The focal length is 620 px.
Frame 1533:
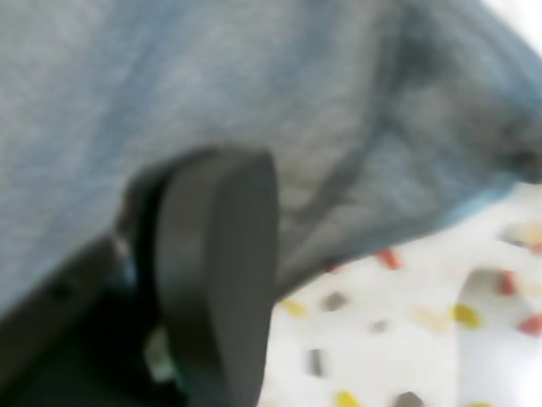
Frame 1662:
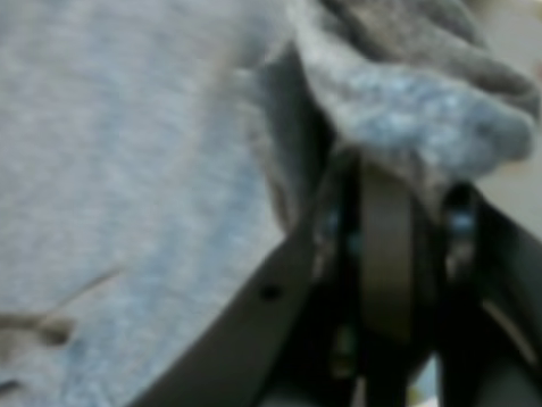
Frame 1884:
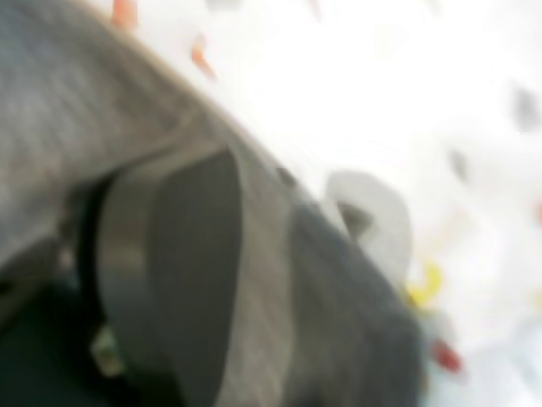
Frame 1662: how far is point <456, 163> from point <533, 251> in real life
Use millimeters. 20 millimetres.
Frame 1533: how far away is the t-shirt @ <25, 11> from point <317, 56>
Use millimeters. 110 millimetres.
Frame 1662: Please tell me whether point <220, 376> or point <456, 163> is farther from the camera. Point <456, 163>.
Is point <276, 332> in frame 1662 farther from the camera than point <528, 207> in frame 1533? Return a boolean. False
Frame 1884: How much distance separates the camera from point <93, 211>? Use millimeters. 83 millimetres.
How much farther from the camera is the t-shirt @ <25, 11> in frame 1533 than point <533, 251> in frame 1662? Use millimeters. 179 millimetres.
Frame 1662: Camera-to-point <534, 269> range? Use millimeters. 83 millimetres.
